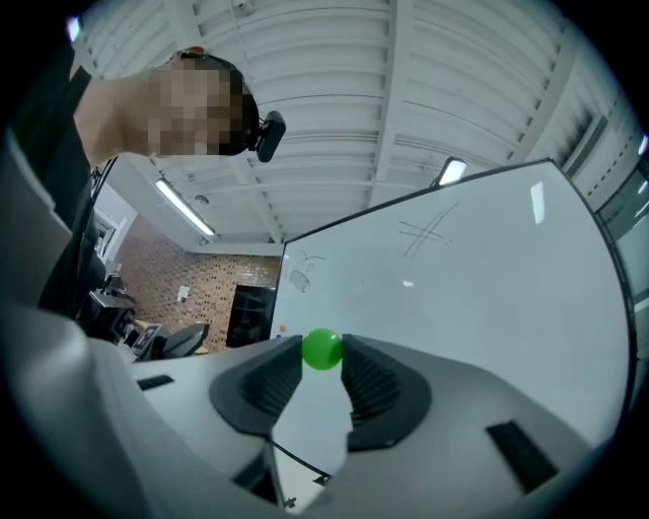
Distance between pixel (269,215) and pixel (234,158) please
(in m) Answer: roughly 0.94 m
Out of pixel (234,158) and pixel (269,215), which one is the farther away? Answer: Pixel (269,215) is farther.
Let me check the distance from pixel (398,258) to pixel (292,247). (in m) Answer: Looks like 0.47 m.
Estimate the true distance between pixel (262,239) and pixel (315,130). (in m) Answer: About 1.99 m, straight-line.
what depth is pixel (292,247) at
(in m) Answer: 0.71 m.
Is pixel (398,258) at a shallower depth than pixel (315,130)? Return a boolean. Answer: true
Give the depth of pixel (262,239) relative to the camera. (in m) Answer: Roughly 2.63 m.
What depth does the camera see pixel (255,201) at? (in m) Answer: Roughly 1.75 m.
